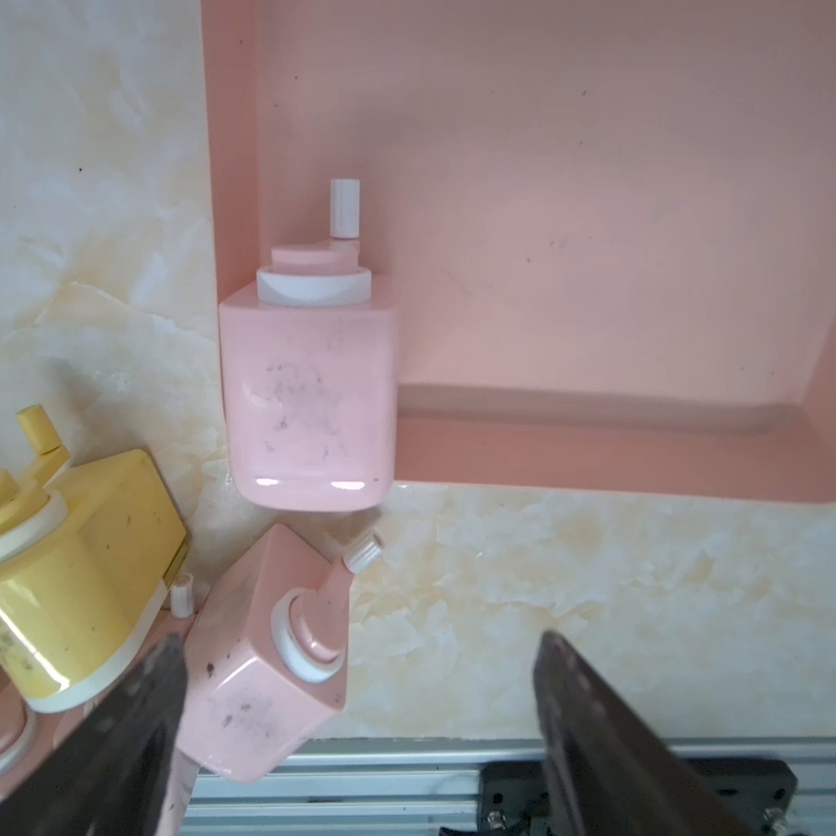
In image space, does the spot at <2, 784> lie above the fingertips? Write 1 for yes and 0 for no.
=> 0
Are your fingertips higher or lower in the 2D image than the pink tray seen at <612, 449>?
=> Lower
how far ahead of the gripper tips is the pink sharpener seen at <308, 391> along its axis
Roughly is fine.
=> 6 cm
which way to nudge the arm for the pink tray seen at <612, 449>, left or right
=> Right
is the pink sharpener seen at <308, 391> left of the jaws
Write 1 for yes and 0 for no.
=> 1
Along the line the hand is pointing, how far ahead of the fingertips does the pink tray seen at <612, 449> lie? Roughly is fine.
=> 12 cm
